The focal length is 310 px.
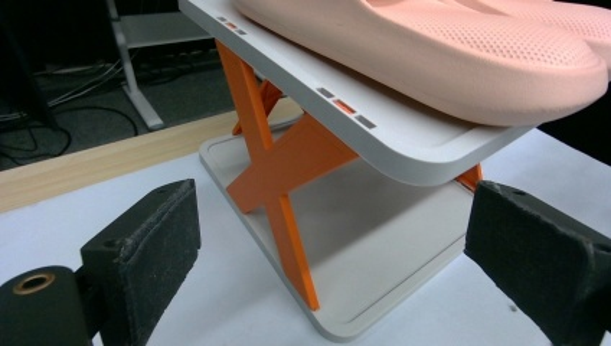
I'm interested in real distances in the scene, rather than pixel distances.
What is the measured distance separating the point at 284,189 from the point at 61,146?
1.52m

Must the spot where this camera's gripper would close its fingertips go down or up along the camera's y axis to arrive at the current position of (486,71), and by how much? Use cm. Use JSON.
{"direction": "up", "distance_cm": 4.6}

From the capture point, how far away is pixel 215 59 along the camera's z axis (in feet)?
6.97

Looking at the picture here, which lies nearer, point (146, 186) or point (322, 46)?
point (322, 46)

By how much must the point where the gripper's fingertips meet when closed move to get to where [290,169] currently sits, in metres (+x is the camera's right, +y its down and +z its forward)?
(-0.019, -0.008, 0.075)

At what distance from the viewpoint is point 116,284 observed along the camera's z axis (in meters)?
0.06

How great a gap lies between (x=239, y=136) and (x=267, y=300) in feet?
0.66

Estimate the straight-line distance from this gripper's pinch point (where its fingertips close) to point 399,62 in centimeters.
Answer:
6.8

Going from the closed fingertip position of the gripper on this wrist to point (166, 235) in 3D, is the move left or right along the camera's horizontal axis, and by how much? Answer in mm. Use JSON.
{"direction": "left", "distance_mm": 42}

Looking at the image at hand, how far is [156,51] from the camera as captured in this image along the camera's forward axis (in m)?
1.97

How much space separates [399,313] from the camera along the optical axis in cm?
24.9

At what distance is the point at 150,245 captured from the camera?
0.07m

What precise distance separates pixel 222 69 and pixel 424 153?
210.4 centimetres

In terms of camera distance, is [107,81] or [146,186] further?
[107,81]

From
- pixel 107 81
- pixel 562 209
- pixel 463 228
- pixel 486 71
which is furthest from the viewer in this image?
pixel 107 81

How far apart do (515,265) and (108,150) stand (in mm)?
425

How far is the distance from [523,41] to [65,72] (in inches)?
88.46

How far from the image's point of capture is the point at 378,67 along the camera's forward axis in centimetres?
14.5

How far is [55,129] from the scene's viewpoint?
1221mm

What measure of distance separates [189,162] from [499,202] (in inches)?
12.81

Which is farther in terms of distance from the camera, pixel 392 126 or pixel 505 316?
pixel 505 316

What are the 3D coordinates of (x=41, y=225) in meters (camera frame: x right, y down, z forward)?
(-0.229, 0.046, 0.270)

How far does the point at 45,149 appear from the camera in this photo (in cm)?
129.6

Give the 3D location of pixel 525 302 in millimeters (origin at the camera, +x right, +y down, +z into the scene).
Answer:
(53, 31, 75)

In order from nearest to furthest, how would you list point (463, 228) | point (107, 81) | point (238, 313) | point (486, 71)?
point (486, 71)
point (238, 313)
point (463, 228)
point (107, 81)

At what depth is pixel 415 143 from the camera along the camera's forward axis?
0.12 meters

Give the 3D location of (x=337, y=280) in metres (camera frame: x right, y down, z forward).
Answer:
(0.028, 0.088, 0.253)
